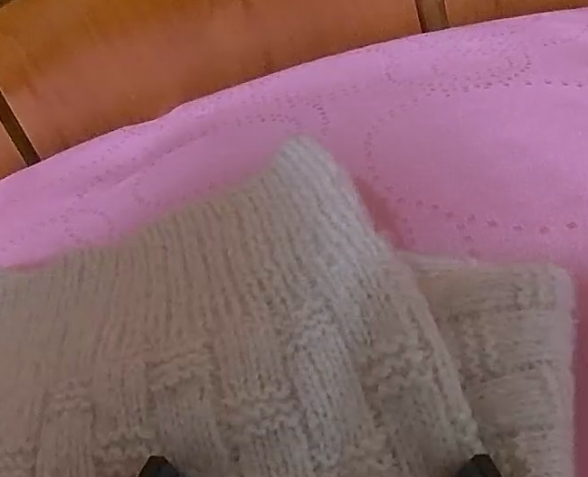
Q: In terms of distance to the camera, which is greater: pixel <106, 215> or pixel <129, 138>?
A. pixel <106, 215>
B. pixel <129, 138>
A: B.
Q: please estimate depth for pixel <547, 473>
A. 10 centimetres
B. 7 centimetres
C. 15 centimetres
A: A.
Q: What's the depth to pixel <312, 32>?
A. 88 centimetres
B. 44 centimetres
A: B.
Q: Need the farther of pixel <182, 133> and pixel <209, 212> from the camera.
A. pixel <209, 212>
B. pixel <182, 133>
A: B.
Q: How far into the scene is pixel <337, 65>, counting from the camera?
A. 41 centimetres
B. 26 centimetres
A: A.
